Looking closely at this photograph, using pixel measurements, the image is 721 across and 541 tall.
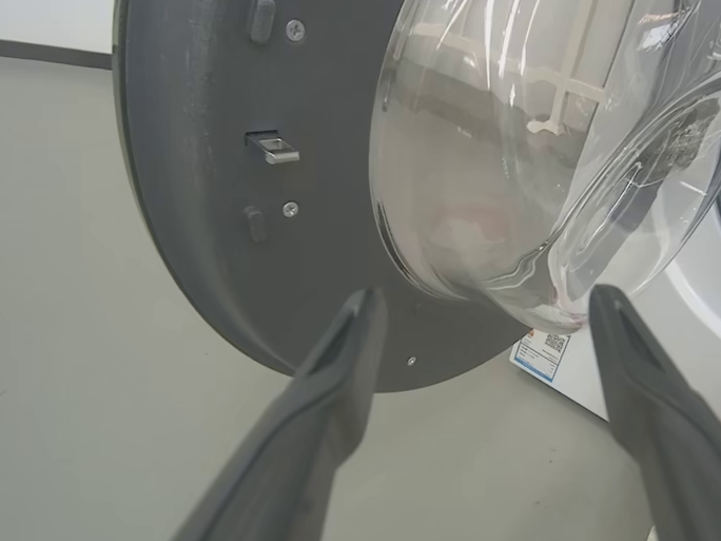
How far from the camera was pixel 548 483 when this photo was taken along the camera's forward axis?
1.910 ft

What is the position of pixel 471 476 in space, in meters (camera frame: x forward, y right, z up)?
(0.584, 0.127, -0.239)

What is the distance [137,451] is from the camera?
1.910 ft

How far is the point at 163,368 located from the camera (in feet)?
2.17

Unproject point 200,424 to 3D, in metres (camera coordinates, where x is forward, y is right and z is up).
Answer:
(0.611, -0.167, -0.166)

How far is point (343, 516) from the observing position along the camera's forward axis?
544 mm

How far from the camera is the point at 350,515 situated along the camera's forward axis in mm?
545

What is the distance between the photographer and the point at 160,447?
0.59 meters

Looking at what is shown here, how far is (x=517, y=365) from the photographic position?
0.71 meters

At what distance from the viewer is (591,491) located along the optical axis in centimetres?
57.7

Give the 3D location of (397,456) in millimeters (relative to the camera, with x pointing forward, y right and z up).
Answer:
(598, 44, -213)

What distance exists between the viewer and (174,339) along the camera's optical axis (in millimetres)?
697
